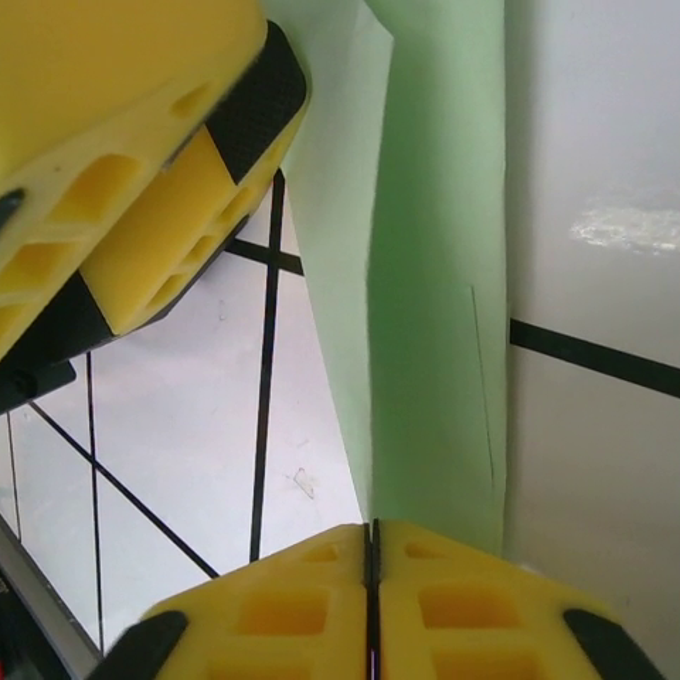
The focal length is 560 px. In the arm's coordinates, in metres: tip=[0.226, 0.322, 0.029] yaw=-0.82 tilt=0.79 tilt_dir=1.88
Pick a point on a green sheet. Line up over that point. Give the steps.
Green sheet: at (410, 308)
Where the gripper would land: (431, 518)
Offset right in the image ≈ -0.003 m
Offset up in the image ≈ 0.040 m
Image right, in the arm's axes = (cos(yaw), sin(yaw)) = (cos(-0.82), sin(-0.82)) = (0.682, -0.731)
Image up, in the arm's axes = (-sin(yaw), cos(yaw)) = (0.731, 0.682)
Move = offset right × image right + offset up × image up = -0.003 × (0.682, -0.731) + 0.040 × (0.731, 0.682) = (0.027, 0.029) m
Target = tip + move = (0.226, 0.322) + (0.027, 0.029) = (0.253, 0.351) m
Distance to move = √(0.027² + 0.029²) = 0.040 m
Already lined up (within 0.02 m)? 0.040 ≥ 0.02, so no
